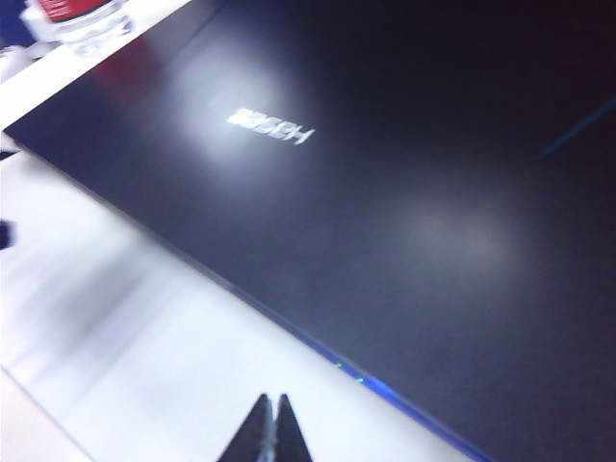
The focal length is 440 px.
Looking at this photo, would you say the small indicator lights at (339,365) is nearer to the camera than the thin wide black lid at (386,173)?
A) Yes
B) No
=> A)
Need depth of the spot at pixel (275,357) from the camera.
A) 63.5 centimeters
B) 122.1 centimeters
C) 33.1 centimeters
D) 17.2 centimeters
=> D)
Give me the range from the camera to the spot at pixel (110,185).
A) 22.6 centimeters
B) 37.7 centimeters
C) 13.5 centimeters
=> A)
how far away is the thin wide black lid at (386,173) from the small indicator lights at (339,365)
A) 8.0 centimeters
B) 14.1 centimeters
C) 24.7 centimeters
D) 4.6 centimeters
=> A)
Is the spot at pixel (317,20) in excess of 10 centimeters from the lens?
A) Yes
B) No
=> A)
